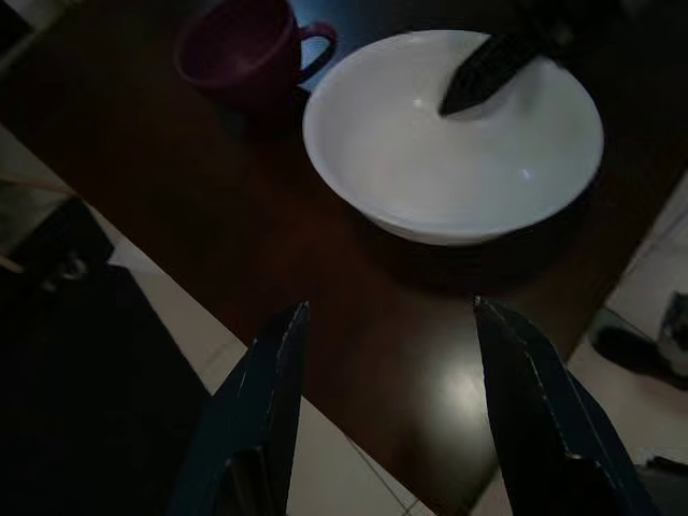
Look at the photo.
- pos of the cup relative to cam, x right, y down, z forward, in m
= (-0.089, -0.163, 0.349)
